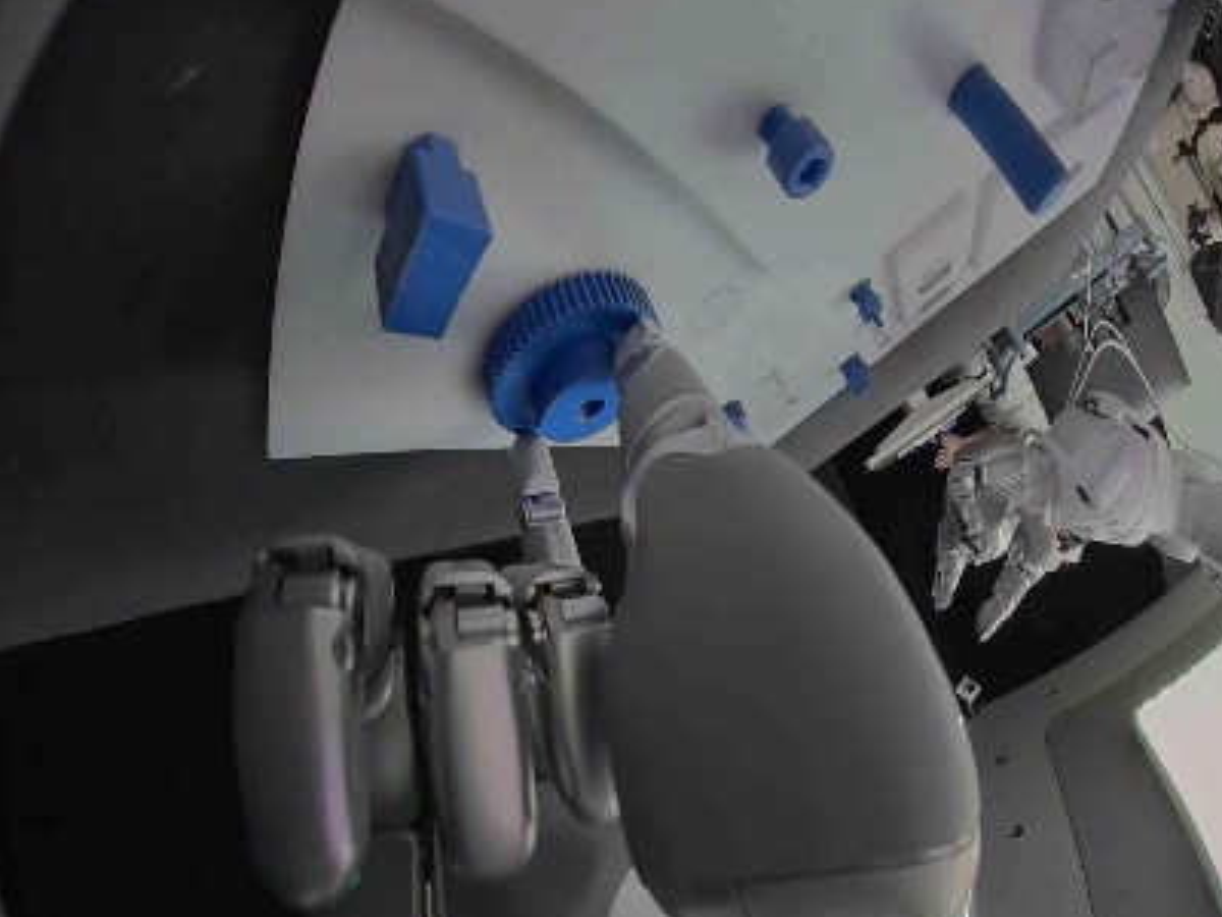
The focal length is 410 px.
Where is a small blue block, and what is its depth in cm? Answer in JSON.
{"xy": [438, 230], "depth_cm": 5.2}
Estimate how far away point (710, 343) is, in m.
0.174
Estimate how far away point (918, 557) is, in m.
2.403
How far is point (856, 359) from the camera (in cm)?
27.8
